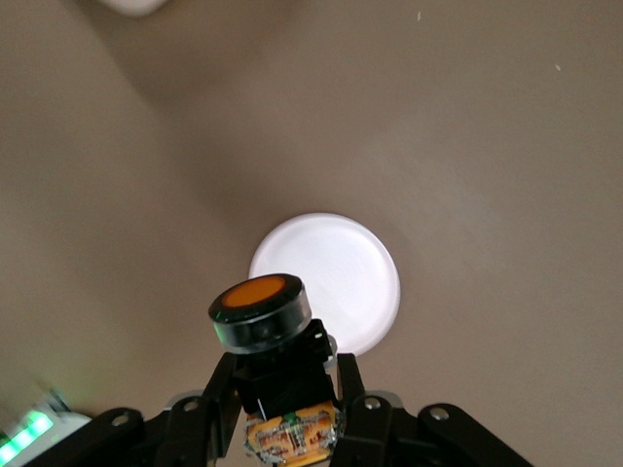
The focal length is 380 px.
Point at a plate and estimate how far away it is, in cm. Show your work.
Location: (365, 268)
Endpoints: (276, 227), (393, 321)
Size in the image = sqrt((393 - 276)**2 + (321 - 227)**2) = 150 px
Physical size ~ 18.6 cm
Depth = focal length * physical size / size in the image = 380 * 18.6 / 150 = 47.1 cm
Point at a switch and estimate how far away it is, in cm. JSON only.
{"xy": [261, 309], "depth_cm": 12.4}
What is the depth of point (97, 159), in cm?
49.3
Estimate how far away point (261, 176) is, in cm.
47.4
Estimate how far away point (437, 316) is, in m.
0.473
